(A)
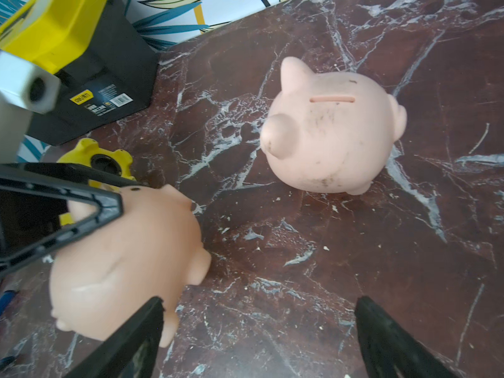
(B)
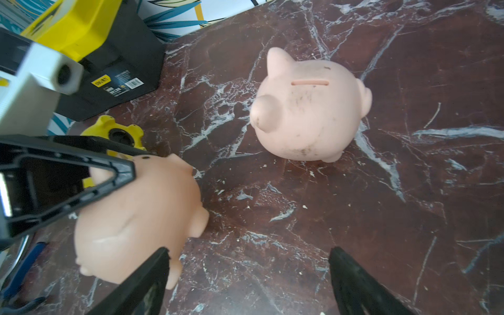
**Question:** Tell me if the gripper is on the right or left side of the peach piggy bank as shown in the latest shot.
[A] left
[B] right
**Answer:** B

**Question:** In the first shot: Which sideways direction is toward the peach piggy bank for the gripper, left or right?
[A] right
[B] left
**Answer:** B

